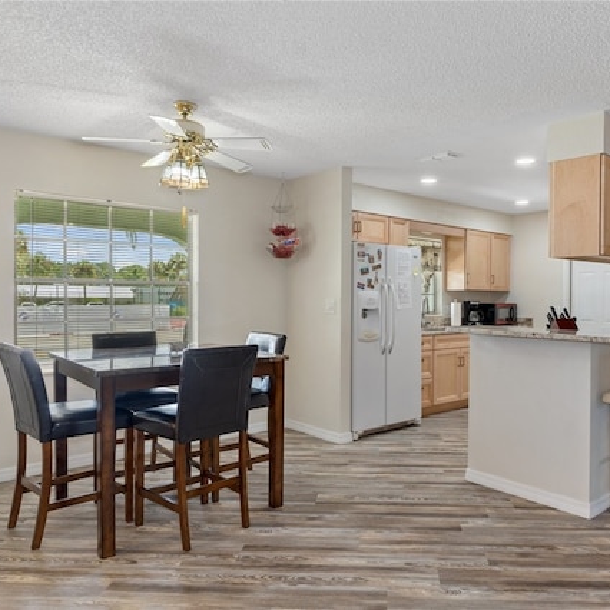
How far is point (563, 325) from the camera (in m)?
3.38
